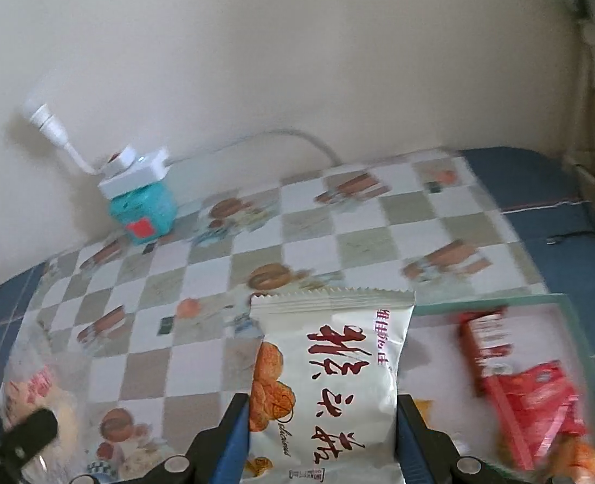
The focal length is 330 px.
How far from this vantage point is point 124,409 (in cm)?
29.2

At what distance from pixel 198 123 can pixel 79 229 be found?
318 millimetres

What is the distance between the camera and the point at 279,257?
15.71 inches

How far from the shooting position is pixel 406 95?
17.80 inches

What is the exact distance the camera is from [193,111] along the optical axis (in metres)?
0.445

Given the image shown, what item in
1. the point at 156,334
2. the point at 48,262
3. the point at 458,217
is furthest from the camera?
the point at 48,262

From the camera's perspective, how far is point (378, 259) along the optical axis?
0.362 metres

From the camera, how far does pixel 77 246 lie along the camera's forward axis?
56.1 cm

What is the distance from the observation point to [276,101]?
1.479 ft

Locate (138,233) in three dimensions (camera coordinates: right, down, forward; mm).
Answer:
(-249, -23, 487)

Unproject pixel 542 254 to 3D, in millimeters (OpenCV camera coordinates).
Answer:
(287, -1, 318)

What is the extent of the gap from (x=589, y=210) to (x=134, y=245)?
715 mm

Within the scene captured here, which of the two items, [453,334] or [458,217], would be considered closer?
[453,334]

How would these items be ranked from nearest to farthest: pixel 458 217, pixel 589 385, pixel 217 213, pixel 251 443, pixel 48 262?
pixel 251 443
pixel 589 385
pixel 458 217
pixel 217 213
pixel 48 262

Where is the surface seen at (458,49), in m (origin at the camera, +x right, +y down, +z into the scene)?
(0.224, -0.303, 0.396)

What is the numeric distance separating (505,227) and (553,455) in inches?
10.82

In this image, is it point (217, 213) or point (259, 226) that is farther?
point (217, 213)

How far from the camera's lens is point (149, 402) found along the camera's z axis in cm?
29.3

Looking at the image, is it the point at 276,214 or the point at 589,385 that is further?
the point at 276,214

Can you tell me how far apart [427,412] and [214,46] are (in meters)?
0.486

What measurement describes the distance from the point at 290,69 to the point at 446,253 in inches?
12.50

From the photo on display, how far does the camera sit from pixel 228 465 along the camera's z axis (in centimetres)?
7.4

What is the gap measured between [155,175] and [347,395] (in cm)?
42.2
